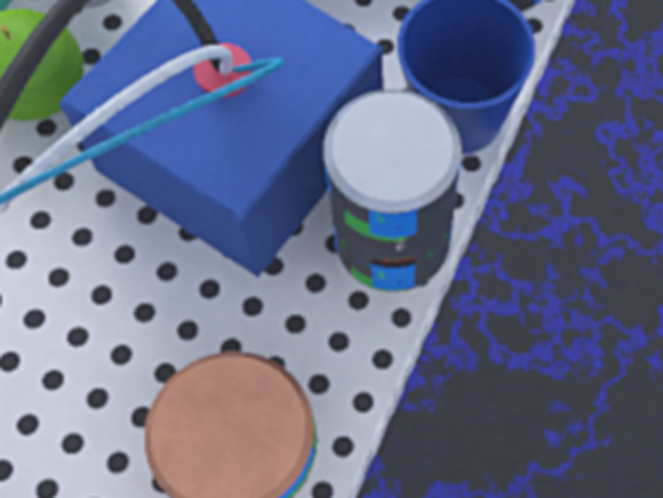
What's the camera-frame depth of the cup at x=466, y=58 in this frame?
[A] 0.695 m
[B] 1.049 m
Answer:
[A]
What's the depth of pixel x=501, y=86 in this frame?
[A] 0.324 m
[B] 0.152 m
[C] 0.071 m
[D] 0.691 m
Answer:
[D]
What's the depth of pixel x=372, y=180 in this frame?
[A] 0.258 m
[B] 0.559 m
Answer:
[B]
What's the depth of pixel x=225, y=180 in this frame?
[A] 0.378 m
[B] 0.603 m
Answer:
[B]
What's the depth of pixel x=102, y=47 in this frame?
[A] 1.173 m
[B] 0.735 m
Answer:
[B]
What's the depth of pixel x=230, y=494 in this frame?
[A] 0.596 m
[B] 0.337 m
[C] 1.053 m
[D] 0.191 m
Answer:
[A]
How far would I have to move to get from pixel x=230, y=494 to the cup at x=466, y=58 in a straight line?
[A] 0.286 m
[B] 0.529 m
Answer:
[A]
